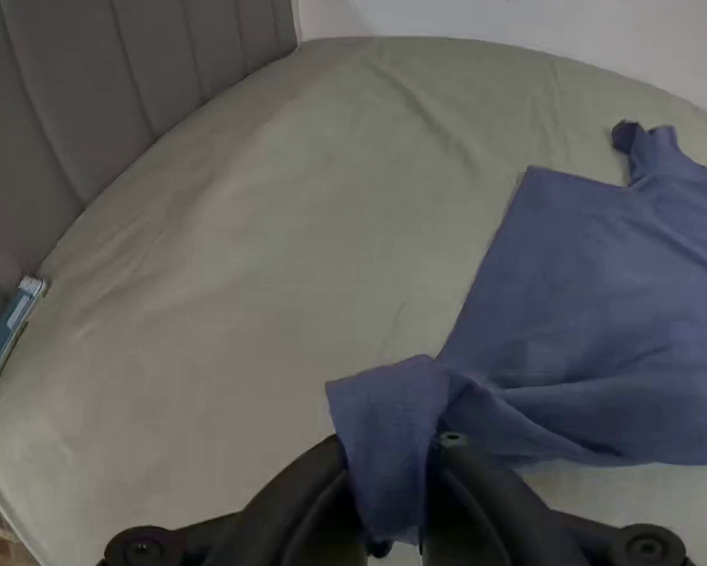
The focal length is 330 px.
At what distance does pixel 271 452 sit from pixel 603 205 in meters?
0.321

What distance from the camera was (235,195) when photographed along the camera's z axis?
29.7 cm

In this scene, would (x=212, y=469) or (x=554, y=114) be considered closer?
(x=212, y=469)

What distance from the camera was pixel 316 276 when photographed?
8.77 inches

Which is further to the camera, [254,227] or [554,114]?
[554,114]

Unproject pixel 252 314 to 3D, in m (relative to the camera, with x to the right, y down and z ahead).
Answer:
(-0.066, 0.020, 0.210)

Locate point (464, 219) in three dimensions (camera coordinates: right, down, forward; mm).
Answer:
(85, -49, 242)

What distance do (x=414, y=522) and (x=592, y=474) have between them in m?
0.115

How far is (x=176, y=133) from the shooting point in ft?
1.465

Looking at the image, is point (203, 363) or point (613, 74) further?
point (613, 74)

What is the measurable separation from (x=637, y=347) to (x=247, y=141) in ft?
1.413

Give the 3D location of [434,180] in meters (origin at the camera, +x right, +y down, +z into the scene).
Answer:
(0.070, -0.092, 0.278)

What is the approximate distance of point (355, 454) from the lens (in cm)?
8.3

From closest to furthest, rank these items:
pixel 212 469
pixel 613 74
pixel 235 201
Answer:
pixel 212 469
pixel 235 201
pixel 613 74

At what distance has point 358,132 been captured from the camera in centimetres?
35.0

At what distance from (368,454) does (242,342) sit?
135 mm

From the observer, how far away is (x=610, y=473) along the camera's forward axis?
0.118 meters

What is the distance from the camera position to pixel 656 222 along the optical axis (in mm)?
212

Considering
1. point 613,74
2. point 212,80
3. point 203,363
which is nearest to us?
point 203,363

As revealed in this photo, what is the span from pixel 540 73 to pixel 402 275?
625 mm

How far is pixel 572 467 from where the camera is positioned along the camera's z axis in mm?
125

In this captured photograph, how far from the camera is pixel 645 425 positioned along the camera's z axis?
4.50 inches

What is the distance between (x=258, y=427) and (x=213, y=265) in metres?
0.132
